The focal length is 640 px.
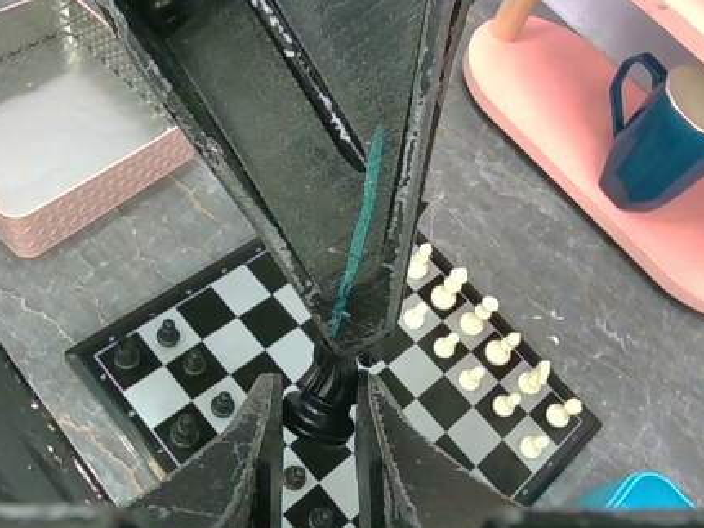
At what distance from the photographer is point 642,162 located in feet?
1.811

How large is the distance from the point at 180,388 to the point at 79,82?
0.971ft

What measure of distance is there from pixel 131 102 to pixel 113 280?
0.174 meters

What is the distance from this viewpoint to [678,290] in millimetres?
576

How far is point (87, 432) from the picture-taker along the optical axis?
40.2cm

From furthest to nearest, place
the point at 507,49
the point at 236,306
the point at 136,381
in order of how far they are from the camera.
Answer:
the point at 507,49 > the point at 236,306 > the point at 136,381

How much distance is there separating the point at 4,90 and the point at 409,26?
1.690 ft

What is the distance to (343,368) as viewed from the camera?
0.468ft

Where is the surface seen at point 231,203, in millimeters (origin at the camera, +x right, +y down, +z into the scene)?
(-99, -49, 524)

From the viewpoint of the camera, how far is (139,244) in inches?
19.04

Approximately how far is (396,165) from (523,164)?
55.2 cm

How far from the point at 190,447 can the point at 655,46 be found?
2.184 feet

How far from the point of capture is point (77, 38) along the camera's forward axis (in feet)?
1.842

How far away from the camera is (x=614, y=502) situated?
413 millimetres

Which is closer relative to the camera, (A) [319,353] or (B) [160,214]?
(A) [319,353]

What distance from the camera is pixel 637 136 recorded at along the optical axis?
1.797 ft

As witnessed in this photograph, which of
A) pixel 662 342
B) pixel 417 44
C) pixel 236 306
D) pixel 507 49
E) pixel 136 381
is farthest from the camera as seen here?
pixel 507 49

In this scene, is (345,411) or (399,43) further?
(345,411)

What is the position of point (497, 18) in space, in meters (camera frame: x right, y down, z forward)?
(0.148, -0.249, 0.675)

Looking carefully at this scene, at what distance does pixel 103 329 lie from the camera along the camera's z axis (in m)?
0.425

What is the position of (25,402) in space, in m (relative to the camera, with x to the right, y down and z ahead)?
(-0.213, 0.090, 0.400)

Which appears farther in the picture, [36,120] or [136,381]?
[36,120]

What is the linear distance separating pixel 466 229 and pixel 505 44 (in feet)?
0.749
